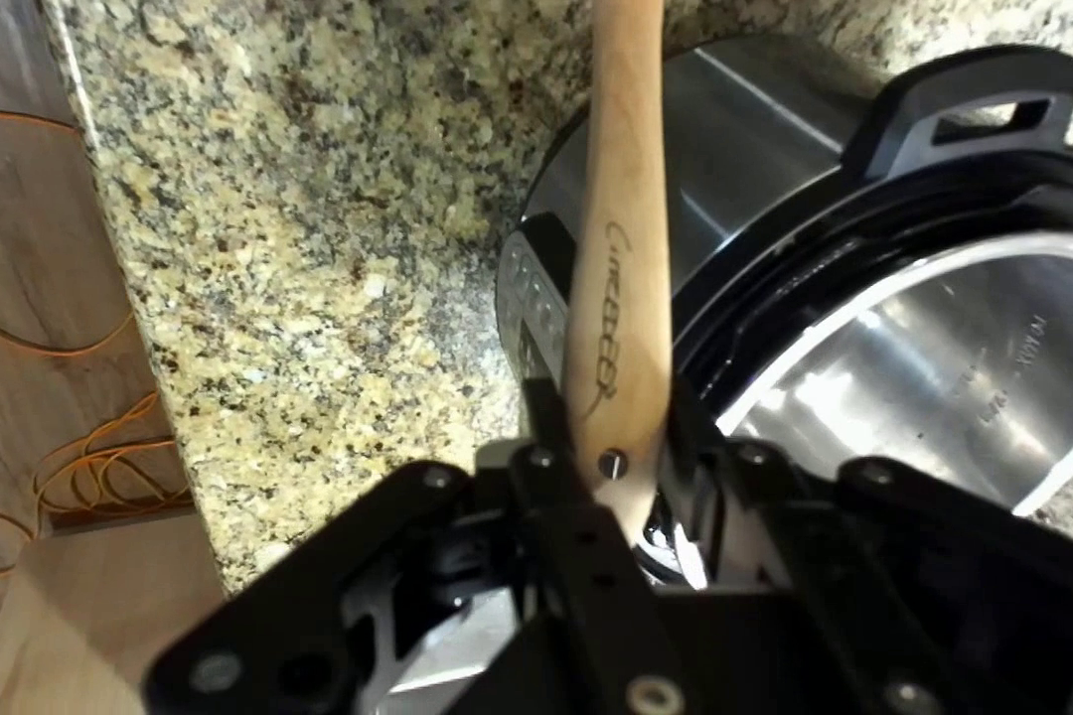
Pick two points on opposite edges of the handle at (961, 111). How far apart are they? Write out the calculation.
Actual span: about 3.3 cm
Edges: (951, 56), (969, 155)
Span in the image = sqrt((969 - 951)^2 + (155 - 56)^2) = 101 px
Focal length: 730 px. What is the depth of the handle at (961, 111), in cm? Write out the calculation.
Distance from the camera = focal length * actual span / span in the image = 730 * 3.3 / 101 = 23.9 cm
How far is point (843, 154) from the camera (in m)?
0.241
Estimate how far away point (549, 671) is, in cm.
8.3
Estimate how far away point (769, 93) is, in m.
0.301
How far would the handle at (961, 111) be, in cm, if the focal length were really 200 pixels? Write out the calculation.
Distance from the camera = focal length * actual span / span in the image = 200 * 3.3 / 101 = 6.5 cm
